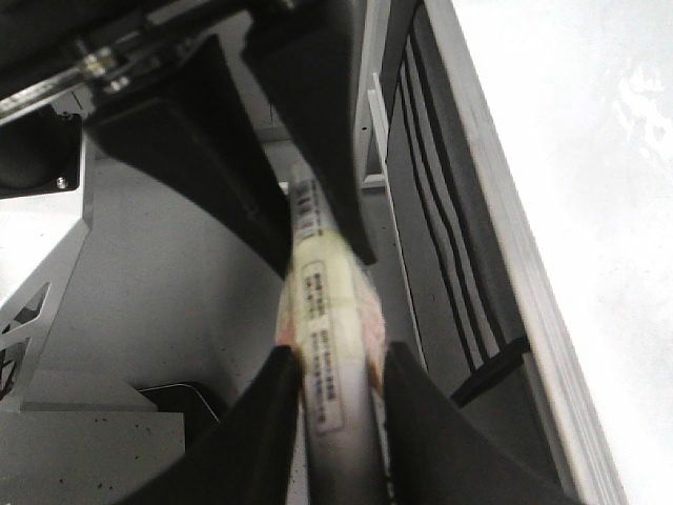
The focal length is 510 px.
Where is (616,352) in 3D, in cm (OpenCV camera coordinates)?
(13.1, 5.3, 24.7)

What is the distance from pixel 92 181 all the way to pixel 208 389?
678 mm

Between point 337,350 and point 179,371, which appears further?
point 179,371

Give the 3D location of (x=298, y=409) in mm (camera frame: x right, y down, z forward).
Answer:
(-9, 34, 104)

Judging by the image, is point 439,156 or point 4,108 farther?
point 439,156

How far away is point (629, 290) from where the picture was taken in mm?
249

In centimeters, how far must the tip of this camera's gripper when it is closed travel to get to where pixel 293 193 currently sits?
5.7

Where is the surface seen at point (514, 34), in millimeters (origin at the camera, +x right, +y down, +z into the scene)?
(111, -133, 332)

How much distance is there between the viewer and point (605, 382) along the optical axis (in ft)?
0.81

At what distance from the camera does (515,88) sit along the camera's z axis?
0.32m

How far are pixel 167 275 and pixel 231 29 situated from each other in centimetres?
116.8

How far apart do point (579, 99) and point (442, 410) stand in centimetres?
25.8

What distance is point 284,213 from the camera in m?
0.14

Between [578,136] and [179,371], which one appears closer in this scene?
[578,136]

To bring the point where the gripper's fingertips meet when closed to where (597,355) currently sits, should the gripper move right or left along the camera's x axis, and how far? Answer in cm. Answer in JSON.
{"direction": "right", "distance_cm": 12.5}

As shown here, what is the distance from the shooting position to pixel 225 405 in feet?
3.40

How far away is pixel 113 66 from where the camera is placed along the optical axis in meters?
0.10

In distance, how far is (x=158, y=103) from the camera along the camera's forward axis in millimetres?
102

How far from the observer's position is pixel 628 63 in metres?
0.27

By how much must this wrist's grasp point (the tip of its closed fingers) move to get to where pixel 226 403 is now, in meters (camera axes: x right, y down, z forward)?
(-0.234, 0.299, 0.941)

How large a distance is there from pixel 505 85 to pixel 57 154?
0.34 m

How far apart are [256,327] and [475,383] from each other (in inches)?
28.38

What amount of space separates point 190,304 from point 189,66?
1.10m

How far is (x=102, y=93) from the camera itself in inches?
4.05

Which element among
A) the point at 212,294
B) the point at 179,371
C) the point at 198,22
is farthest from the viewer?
the point at 212,294

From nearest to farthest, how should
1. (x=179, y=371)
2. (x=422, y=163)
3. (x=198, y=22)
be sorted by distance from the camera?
(x=198, y=22) → (x=422, y=163) → (x=179, y=371)

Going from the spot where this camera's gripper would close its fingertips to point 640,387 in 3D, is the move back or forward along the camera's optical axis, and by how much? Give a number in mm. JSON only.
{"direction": "forward", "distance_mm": 119}
